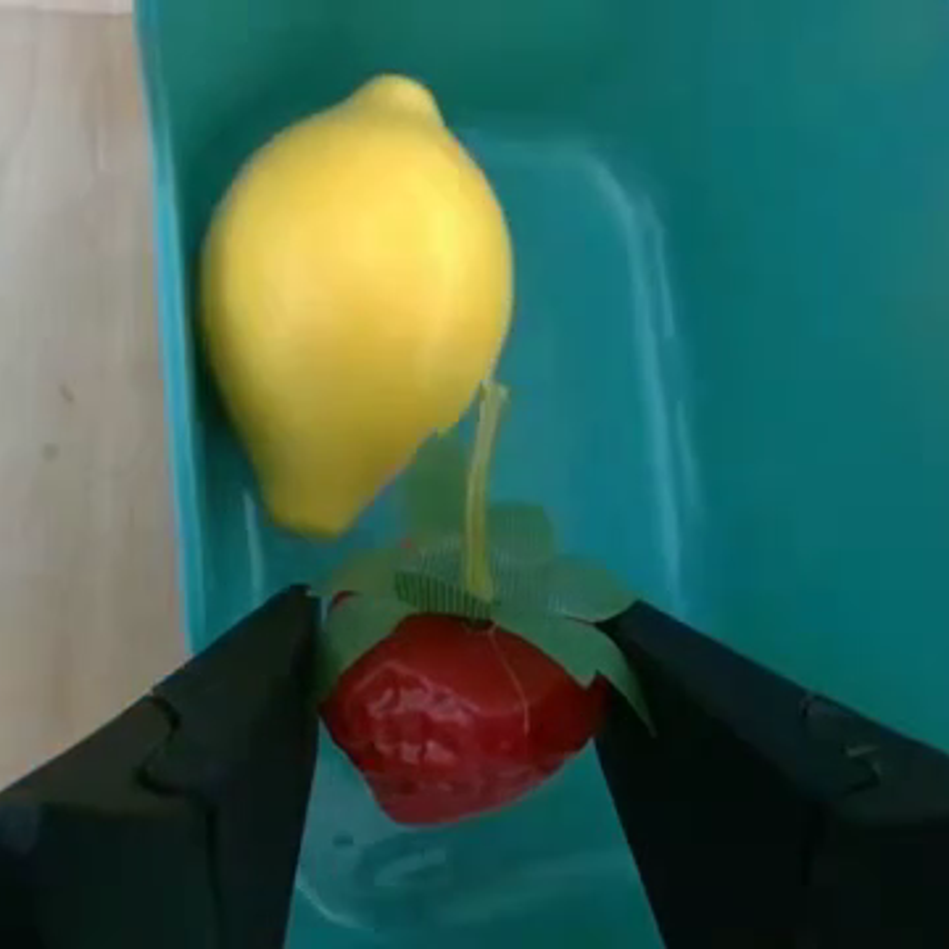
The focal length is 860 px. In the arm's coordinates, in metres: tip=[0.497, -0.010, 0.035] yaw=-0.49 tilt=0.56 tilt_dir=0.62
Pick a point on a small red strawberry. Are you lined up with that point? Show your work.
Small red strawberry: at (454, 734)
Where the gripper would land: (460, 631)
Gap right in the image ≈ -0.011 m
Gap up in the image ≈ -0.008 m
Image right, in the arm's axes = (cos(yaw), sin(yaw)) = (cos(-0.49), sin(-0.49)) = (0.882, -0.471)
Image up, in the arm's axes = (-sin(yaw), cos(yaw)) = (0.471, 0.882)
Move = gap right × image right + gap up × image up = -0.011 × (0.882, -0.471) + (-0.008) × (0.471, 0.882) = (-0.013, -0.002) m
Target = tip + move = (0.497, -0.010) + (-0.013, -0.002) = (0.484, -0.012) m
Distance to move = √((-0.013)² + (-0.002)²) = 0.013 m
Lined up (within 0.02 m)? 0.013 < 0.02, so yes
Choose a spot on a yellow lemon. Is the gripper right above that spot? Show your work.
Yellow lemon: at (354, 291)
Where the gripper would land: (460, 631)
Gap right in the image ≈ -0.016 m
Gap up in the image ≈ 0.041 m
Image right, in the arm's axes = (cos(yaw), sin(yaw)) = (cos(-0.49), sin(-0.49)) = (0.882, -0.471)
Image up, in the arm's axes = (-sin(yaw), cos(yaw)) = (0.471, 0.882)
Move = gap right × image right + gap up × image up = -0.016 × (0.882, -0.471) + 0.041 × (0.471, 0.882) = (0.005, 0.044) m
Target = tip + move = (0.497, -0.010) + (0.005, 0.044) = (0.502, 0.034) m
Distance to move = √(0.005² + 0.044²) = 0.044 m
Lined up (within 0.02 m)? 0.044 ≥ 0.02, so no
